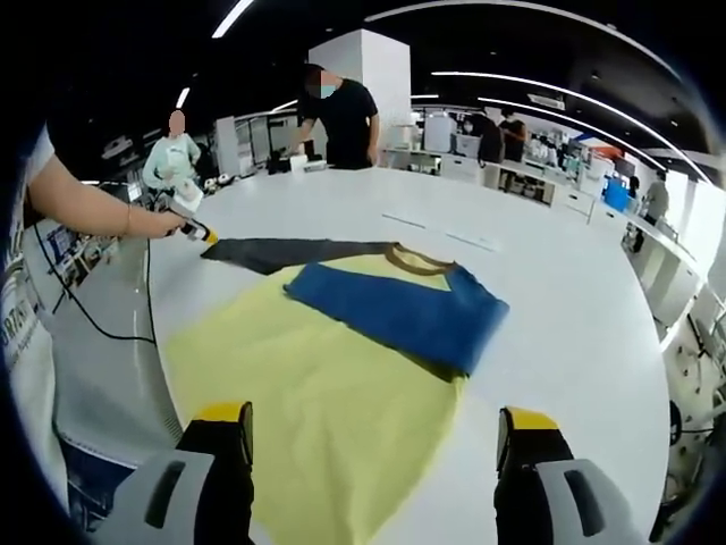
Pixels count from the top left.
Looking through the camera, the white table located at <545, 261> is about 0.417 m away.
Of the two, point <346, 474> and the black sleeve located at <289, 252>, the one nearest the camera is point <346, 474>.
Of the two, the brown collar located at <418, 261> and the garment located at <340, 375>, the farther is the brown collar.
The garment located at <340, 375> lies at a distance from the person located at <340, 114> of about 1.648 m.
